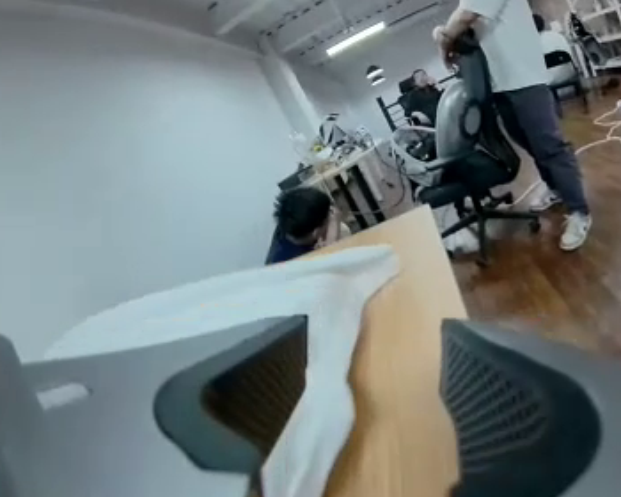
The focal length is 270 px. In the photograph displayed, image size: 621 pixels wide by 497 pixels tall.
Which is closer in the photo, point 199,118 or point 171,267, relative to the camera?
point 171,267

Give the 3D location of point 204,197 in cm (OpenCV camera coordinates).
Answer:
(-88.0, -39.0, 218.7)

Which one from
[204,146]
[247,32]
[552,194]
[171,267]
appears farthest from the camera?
[247,32]

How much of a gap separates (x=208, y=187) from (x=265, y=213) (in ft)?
2.358

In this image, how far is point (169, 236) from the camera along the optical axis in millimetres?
1812

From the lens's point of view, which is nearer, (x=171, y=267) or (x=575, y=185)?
(x=575, y=185)

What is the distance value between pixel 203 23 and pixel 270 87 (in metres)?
1.602

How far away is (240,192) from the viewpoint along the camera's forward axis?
2591 millimetres

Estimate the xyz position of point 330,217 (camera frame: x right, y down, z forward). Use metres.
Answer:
(0.086, -0.133, 1.157)

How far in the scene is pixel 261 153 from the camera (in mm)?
3114

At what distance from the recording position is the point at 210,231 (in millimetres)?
2137

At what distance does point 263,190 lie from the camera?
291.4cm

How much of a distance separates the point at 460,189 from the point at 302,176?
4.013 feet

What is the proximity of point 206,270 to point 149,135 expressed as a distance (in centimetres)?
108.7

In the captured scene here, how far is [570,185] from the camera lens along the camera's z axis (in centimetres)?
86.4

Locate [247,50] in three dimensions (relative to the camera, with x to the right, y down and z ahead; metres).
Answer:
(-1.058, -2.792, 3.269)

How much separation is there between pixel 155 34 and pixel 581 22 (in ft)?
17.258

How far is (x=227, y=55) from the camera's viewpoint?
117.44 inches

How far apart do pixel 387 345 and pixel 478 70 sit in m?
1.206

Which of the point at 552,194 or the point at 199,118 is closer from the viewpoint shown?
the point at 552,194

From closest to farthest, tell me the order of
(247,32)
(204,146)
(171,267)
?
(171,267) < (204,146) < (247,32)

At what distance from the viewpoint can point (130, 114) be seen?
169.8 centimetres

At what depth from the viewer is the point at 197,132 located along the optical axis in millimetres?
2283
